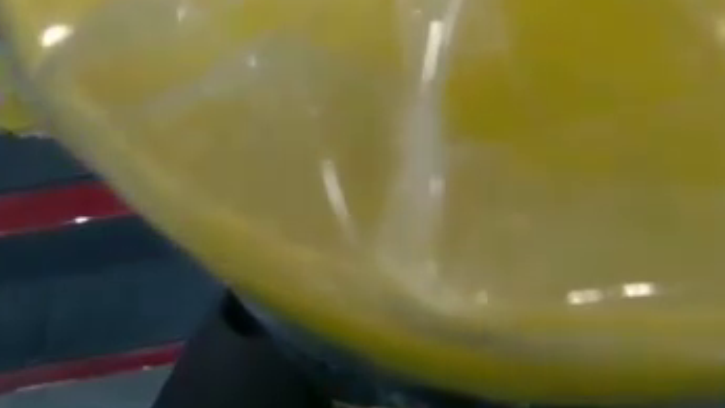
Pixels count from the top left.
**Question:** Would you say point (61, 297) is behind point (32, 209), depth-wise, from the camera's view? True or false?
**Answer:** True

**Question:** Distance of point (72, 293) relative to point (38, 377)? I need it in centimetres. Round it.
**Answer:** 13 cm

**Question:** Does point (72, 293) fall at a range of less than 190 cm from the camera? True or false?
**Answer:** True

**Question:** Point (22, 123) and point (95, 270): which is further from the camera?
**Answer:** Point (95, 270)

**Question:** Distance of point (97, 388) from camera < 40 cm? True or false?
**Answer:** False

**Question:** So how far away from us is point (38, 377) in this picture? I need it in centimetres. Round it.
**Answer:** 102 cm

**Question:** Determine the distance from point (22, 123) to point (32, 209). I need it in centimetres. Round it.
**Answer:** 8 cm

